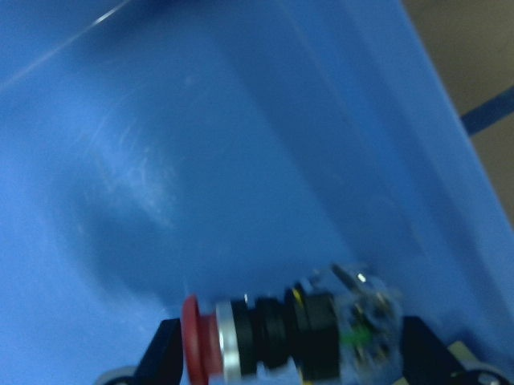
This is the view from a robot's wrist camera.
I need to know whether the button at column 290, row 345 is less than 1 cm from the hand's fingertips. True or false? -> false
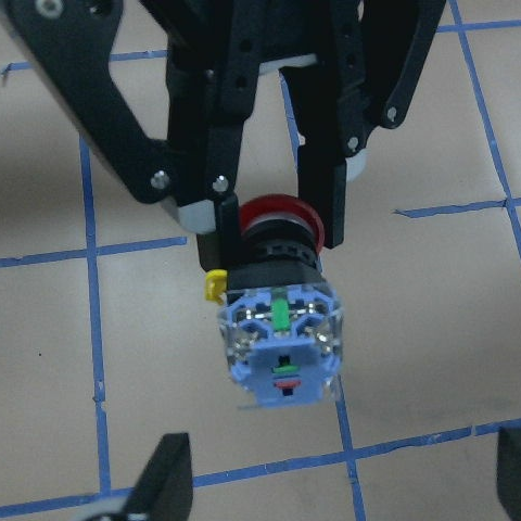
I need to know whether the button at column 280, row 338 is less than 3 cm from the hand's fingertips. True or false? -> false
